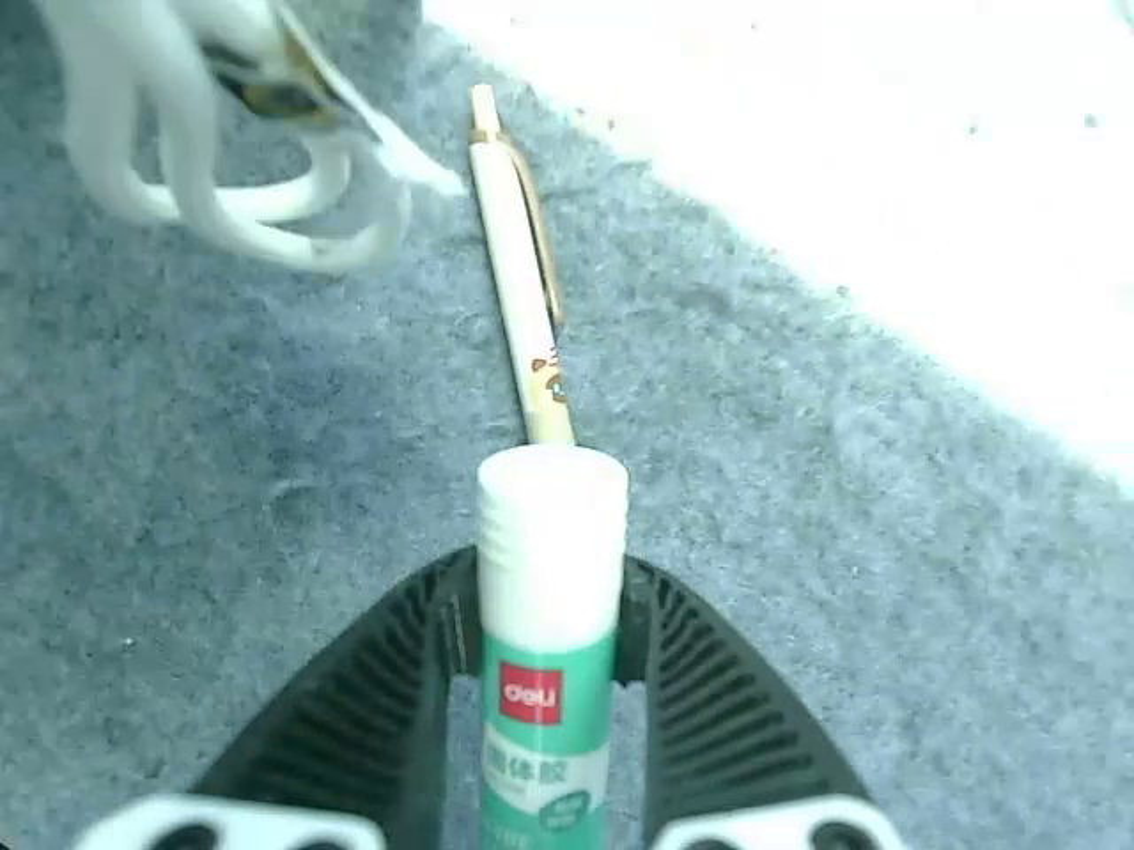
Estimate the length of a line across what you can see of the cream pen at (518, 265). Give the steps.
Physical size ≈ 1.5 cm
Opposite edges: (493, 271), (552, 258)
Apparent size = √((552 − 493)² + (271 − 258)²) = 60 px
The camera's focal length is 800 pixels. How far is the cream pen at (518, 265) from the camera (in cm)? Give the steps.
Distance from the camera = focal length × physical size / apparent size = 800 × 1.5 / 60 = 20.0 cm
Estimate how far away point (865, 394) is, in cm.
19.6
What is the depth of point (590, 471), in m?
0.12
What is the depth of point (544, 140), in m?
0.20
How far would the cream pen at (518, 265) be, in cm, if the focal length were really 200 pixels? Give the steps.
Distance from the camera = focal length × physical size / apparent size = 200 × 1.5 / 60 = 5.0 cm
